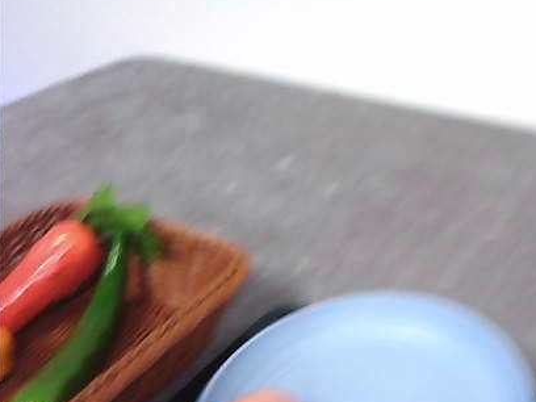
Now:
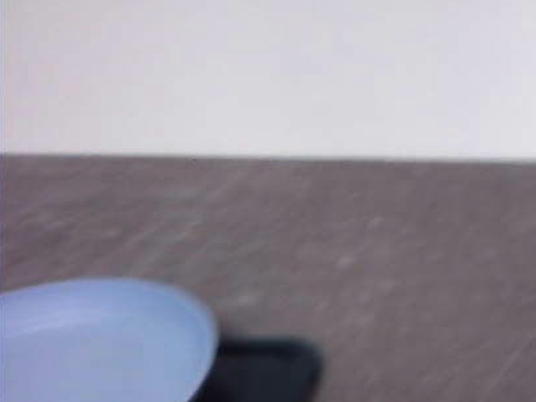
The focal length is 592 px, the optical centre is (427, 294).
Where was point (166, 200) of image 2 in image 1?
[479, 181]
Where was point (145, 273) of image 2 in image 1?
[459, 276]
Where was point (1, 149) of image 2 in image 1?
[341, 86]
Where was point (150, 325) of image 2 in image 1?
[470, 360]
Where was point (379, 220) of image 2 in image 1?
out of view
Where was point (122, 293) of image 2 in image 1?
[450, 320]
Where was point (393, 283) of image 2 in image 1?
out of view
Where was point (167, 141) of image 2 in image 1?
[485, 103]
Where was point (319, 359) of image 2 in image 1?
out of view
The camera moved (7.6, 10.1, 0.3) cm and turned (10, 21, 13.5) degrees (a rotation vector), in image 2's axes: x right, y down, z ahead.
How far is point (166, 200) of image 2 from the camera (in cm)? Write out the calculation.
In image 1: (479, 181)
Lens distortion: small
With the camera's turn undone = (479, 181) rotated by (-10, -21, -13.5) degrees = (243, 300)
Shift in y = 300 - 200 = 100 px
Pixels from centre = 300 - 294 = 6 px
Depth = (focal length * move down - pixels from centre * move ahead) / shift = (592 * 10.1 - 6 * 0.3) / 100 = (5979.2 - 1.8) / 100 = 5977.4 / 100 = 59.8 cm
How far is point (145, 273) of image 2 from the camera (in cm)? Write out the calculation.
In image 1: (459, 276)
Lens distortion: small
With the camera's turn undone = (459, 276) rotated by (-10, -21, -13.5) degrees = (244, 401)
Shift in y = 401 - 273 = 128 px
Pixels from centre = 401 - 294 = 107 px
Depth = (focal length * move down - pixels from centre * move ahead) / shift = (592 * 10.1 - 107 * 0.3) / 128 = (5979.2 - 32.1) / 128 = 5947.1 / 128 = 46.5 cm
